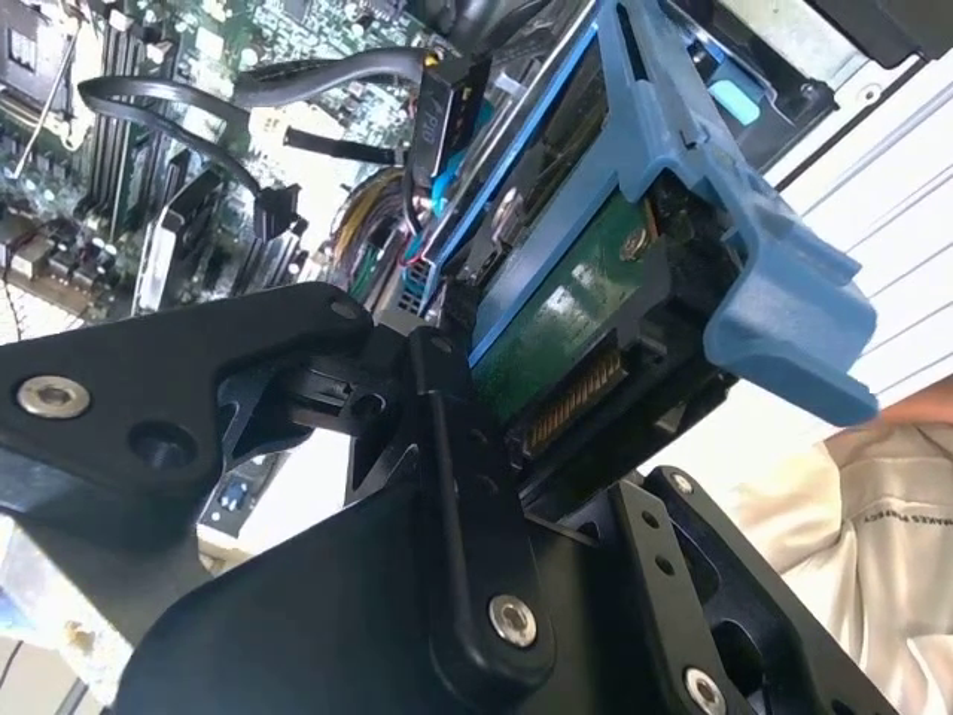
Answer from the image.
Q1. What's the camera depth reading for the black connector near (454, 85)? Roughly is fine. Spell it out.
A1. one hundred twelve millimetres

Q2. how big is the black connector near (454, 85) lengthwise
Roughly is fine. Spell it out.
A2. twenty-four millimetres

